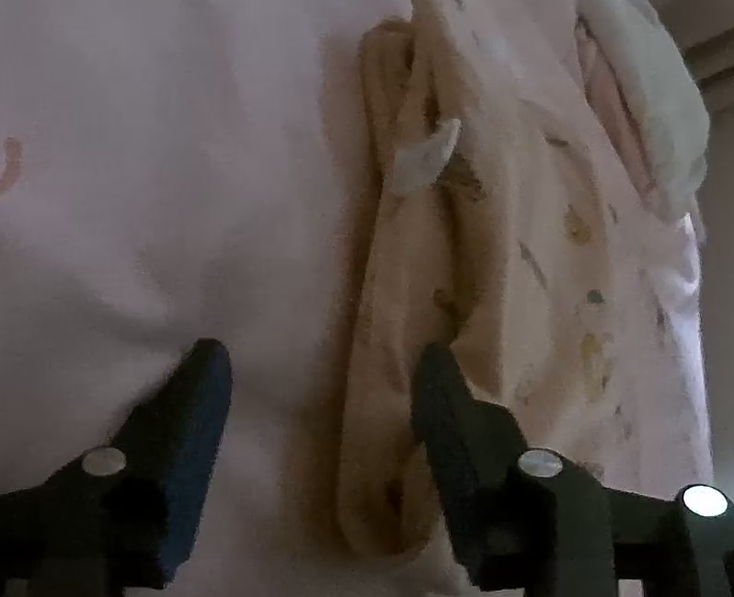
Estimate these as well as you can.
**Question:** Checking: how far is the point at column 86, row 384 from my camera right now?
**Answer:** Roughly 9.1 centimetres.

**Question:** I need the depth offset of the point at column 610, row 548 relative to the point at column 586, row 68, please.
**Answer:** Depth difference is -51.9 centimetres.

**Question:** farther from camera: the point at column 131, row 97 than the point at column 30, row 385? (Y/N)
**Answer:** Y

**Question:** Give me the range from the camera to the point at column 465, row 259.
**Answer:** I'd estimate 16.3 centimetres.

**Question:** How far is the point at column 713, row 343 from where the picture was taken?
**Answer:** It's roughly 119.8 centimetres from the lens.

